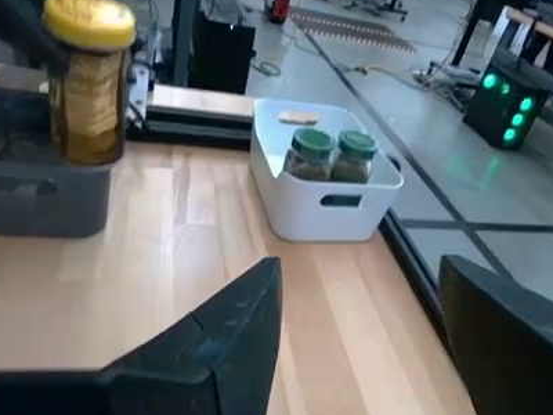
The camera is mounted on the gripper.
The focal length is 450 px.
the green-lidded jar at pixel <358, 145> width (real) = 3.5 cm
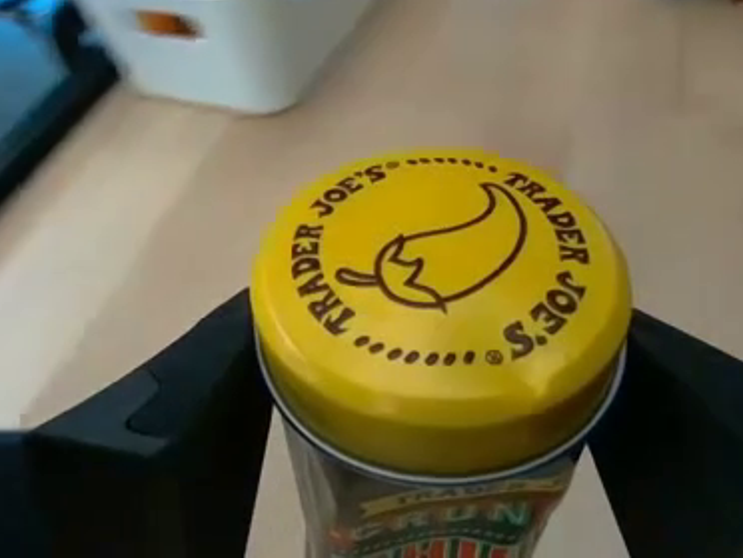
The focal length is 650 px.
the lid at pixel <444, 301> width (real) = 4.5 cm
